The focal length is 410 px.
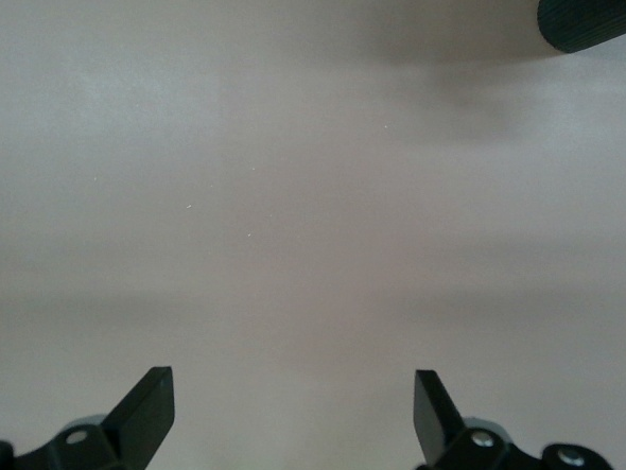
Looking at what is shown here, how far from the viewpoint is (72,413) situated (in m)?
0.628

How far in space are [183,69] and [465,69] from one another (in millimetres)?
358

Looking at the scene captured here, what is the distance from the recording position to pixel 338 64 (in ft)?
1.688

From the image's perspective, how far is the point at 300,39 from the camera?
1.675ft

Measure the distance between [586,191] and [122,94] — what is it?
0.623 metres

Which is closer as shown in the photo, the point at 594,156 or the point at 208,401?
the point at 594,156

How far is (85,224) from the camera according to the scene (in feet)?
1.863

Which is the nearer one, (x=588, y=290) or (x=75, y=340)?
(x=588, y=290)

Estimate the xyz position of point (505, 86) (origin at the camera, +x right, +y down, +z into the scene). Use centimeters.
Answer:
(24.6, -19.0, 51.2)

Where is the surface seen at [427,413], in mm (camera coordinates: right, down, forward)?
(36, 56, 128)

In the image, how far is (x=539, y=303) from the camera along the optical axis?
565mm

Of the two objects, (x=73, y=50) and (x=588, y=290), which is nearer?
(x=73, y=50)

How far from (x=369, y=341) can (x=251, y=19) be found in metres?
0.455

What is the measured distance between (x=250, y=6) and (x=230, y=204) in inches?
9.79

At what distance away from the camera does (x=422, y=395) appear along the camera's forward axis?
0.134 metres

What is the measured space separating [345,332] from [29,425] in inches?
19.81

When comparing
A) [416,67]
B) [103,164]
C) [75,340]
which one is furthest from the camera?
[75,340]

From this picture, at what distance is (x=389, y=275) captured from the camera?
566 millimetres

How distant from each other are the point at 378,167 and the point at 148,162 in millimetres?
305

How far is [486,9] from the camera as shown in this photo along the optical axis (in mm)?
495

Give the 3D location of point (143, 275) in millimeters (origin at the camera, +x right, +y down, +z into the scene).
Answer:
(-236, 56, 580)

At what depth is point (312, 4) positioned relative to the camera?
1.646 feet

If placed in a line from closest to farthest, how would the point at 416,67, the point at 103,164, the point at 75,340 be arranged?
1. the point at 416,67
2. the point at 103,164
3. the point at 75,340
